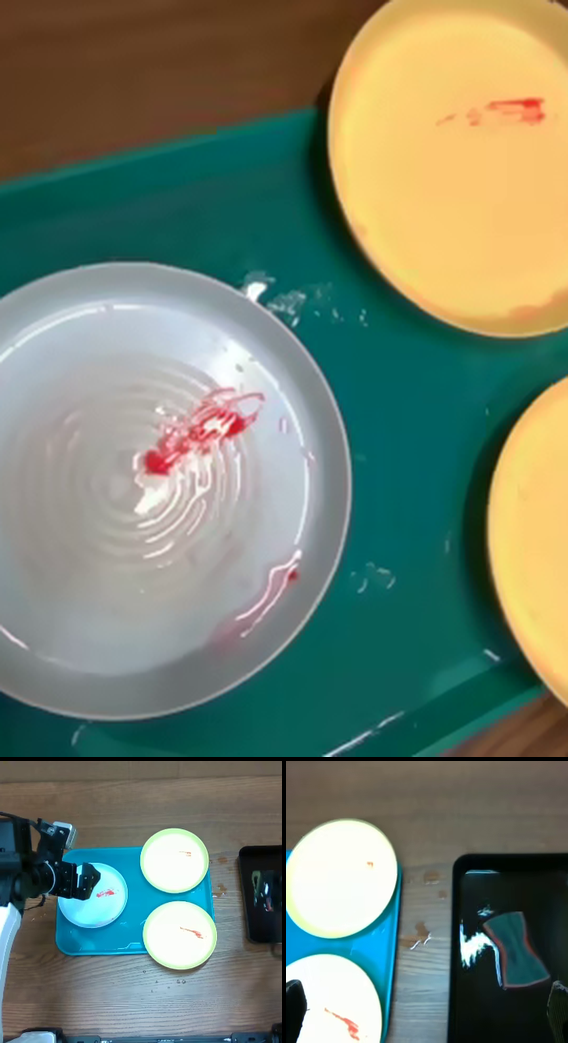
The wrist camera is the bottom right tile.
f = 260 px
how far the black tray at (475, 988) from gripper fingers
No need to be exact. Tell me briefly.
=> Approximately 25 cm.
Give the horizontal offset in the image from the fingertips to the teal sponge at (514, 949). No need to be exact. Tell me briefly.
=> Probably 11 cm right.
How far in front of the tool tip does the teal sponge at (514, 949) sit along the approach axis, ignoring sideways offset? No need to be exact. Tell me briefly.
=> 19 cm ahead.
